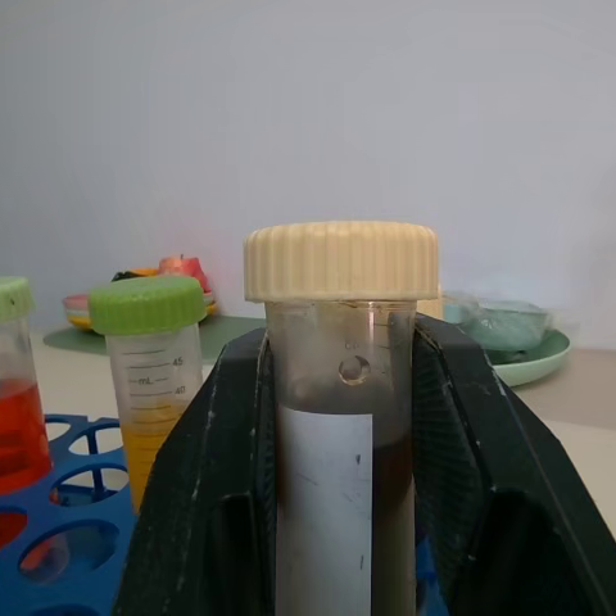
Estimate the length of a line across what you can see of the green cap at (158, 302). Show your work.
True size ≈ 3.3 cm
Edges: (90, 312), (202, 297)
Size in pixels = √((202 − 90)² + (312 − 297)²) = 113 px
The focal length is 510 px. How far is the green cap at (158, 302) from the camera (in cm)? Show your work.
Depth = focal length × true size / size in pixels = 510 × 3.3 / 113 = 14.9 cm
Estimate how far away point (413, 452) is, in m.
0.085
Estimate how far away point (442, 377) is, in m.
0.074
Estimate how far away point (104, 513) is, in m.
0.163
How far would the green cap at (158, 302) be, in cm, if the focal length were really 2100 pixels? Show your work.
Depth = focal length × true size / size in pixels = 2100 × 3.3 / 113 = 61.3 cm
